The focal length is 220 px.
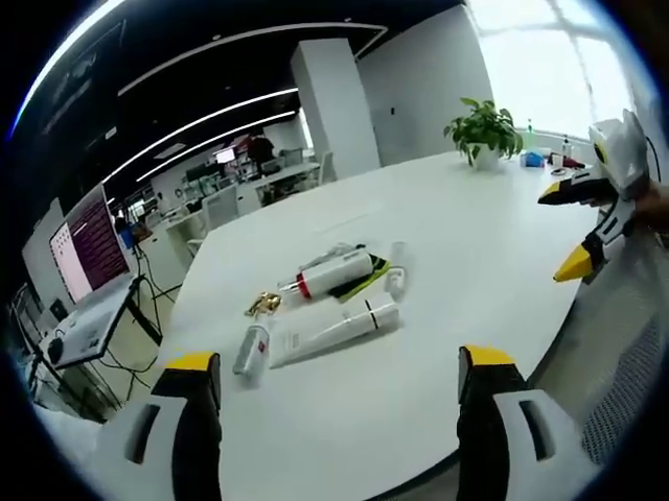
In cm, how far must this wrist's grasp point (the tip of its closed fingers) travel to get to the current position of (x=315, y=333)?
15.9

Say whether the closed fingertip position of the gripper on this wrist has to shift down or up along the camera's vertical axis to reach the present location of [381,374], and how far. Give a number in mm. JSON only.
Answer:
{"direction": "down", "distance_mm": 90}

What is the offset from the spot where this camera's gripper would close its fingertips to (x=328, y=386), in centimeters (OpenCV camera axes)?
(-0.9, 10.8, 9.6)

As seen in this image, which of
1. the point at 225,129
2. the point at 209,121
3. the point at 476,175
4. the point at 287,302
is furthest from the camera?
the point at 225,129

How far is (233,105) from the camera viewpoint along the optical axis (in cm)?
389.2

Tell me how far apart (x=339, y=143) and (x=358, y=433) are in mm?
2886

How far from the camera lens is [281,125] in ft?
16.95

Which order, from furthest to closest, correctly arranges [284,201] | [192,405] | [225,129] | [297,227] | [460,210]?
[225,129] → [284,201] → [297,227] → [460,210] → [192,405]

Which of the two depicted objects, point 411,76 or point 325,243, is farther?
point 411,76

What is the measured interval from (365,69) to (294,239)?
138.99 inches

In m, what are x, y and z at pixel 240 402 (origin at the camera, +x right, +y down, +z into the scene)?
(-0.125, 0.195, 0.212)

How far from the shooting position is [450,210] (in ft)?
1.76

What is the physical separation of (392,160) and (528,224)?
316.0cm

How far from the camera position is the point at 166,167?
4296mm

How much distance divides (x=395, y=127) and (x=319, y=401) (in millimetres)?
3377

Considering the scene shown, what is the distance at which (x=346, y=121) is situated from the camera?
2.50 m

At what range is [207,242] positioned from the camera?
0.87m

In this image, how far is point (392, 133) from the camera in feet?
9.59

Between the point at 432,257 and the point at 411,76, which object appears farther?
the point at 411,76

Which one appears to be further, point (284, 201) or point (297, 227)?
point (284, 201)

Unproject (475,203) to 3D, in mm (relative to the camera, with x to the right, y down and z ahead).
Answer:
(390, -134, 539)

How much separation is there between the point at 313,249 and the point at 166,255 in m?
2.37

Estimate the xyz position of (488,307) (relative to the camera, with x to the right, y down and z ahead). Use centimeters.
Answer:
(20.5, 7.9, 24.6)

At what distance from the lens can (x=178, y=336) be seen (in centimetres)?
34.7

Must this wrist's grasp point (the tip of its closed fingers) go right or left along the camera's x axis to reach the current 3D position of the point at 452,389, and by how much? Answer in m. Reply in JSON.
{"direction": "right", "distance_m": 0.120}

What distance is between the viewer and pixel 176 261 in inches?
80.25

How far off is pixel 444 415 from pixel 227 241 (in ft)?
2.82
